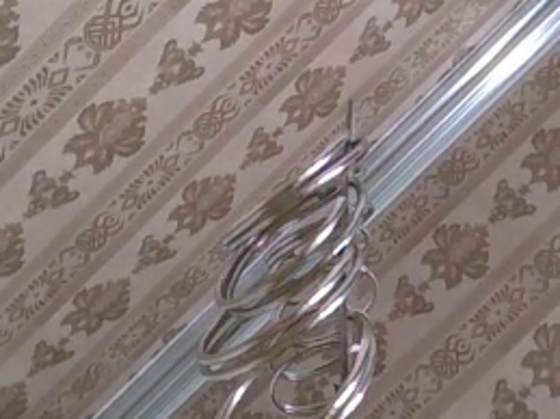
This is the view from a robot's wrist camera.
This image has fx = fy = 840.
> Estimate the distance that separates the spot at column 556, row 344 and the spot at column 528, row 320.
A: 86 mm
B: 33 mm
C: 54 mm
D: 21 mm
B: 33 mm
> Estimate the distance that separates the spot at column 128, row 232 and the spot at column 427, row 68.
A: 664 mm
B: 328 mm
B: 328 mm
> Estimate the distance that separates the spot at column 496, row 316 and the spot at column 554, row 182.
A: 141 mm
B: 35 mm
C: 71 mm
A: 141 mm
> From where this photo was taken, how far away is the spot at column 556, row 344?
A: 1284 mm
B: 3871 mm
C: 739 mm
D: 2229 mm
C: 739 mm
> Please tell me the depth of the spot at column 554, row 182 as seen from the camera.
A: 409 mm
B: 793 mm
B: 793 mm
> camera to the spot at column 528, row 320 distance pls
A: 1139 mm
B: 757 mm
B: 757 mm
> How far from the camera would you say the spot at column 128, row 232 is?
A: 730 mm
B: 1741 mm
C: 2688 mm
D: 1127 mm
A: 730 mm
